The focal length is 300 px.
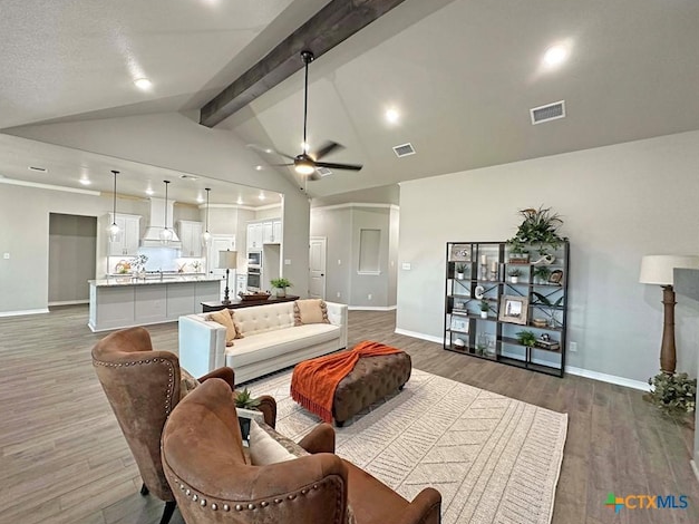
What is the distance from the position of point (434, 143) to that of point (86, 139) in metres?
4.99

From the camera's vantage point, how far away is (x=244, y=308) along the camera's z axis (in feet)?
13.6

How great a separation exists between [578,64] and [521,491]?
374 cm

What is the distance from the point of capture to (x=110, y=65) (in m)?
2.78

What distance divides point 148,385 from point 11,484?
1614mm

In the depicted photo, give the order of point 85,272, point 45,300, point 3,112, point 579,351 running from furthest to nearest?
point 85,272
point 45,300
point 579,351
point 3,112

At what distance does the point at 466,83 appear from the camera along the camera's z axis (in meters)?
3.43

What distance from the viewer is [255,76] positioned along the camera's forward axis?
3.76 meters

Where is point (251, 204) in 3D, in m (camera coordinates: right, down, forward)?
(-2.95, -1.73, 8.97)

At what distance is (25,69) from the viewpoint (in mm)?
2477

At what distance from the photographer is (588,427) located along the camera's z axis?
2736 mm

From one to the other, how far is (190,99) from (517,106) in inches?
181

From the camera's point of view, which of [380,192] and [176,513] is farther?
[380,192]

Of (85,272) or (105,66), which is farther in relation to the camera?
(85,272)

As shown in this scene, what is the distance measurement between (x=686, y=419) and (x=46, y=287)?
35.9ft

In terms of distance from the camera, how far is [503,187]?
4.64 meters

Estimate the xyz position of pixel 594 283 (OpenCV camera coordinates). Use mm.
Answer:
(3200, 283, 3922)

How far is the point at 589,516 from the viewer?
1806mm

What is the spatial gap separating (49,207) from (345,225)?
7075 millimetres

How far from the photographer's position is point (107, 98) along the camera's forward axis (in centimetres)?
355

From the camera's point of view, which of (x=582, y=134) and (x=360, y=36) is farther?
(x=582, y=134)

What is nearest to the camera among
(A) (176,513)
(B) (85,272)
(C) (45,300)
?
(A) (176,513)

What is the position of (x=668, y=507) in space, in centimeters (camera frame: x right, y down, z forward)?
(200, 154, 190)
